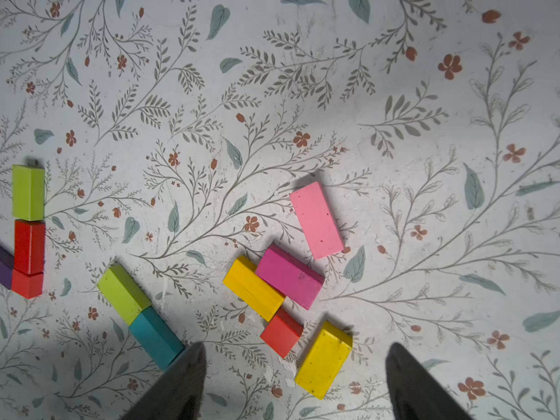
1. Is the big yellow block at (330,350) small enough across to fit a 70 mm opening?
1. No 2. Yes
2
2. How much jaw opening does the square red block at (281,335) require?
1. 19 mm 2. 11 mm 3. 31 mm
3
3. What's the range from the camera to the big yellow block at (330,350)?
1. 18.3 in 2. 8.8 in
2
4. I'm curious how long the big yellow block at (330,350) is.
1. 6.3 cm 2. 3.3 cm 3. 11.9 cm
1
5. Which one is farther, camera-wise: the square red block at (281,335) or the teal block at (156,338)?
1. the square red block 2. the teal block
2
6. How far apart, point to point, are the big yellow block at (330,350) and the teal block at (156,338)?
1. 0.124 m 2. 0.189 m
2
